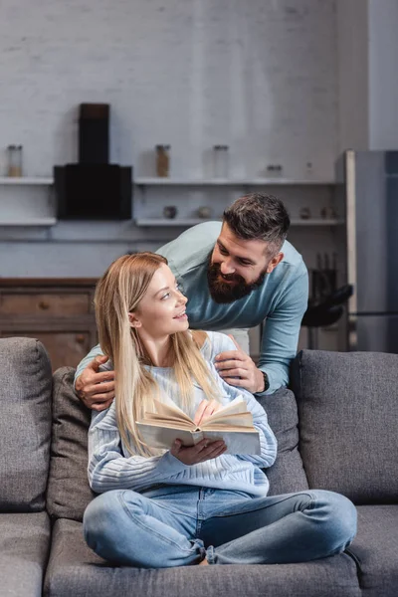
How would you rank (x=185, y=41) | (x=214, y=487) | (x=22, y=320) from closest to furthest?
(x=214, y=487), (x=22, y=320), (x=185, y=41)

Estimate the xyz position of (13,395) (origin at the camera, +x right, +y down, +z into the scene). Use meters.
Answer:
(-0.54, 0.28, 2.39)

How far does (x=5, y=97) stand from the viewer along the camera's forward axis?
663 centimetres

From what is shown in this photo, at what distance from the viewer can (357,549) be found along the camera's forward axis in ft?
6.64

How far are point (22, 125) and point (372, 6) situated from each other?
2862 mm

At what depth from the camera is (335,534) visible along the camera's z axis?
1.90 metres

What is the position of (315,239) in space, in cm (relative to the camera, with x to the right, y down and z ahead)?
(95, -48, 671)

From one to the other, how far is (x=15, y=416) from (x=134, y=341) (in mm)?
419

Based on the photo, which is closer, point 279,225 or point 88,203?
point 279,225

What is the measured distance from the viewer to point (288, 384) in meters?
2.63

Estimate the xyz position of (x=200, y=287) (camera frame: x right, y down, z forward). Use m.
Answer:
(0.00, -0.04, 2.69)

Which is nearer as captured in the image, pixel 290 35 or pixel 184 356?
pixel 184 356

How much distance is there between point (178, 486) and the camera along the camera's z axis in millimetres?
2152

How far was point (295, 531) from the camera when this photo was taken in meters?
1.90

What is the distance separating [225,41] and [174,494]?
210 inches

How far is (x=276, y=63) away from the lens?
6.80 meters

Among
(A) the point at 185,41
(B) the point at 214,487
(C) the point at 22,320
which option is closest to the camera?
(B) the point at 214,487

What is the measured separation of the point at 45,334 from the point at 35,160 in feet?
5.59

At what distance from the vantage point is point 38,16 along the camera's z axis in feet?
21.8

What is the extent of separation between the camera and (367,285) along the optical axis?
5777 mm

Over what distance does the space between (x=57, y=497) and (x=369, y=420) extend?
949 mm

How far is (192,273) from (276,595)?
3.72 ft

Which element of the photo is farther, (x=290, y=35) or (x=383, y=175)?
(x=290, y=35)
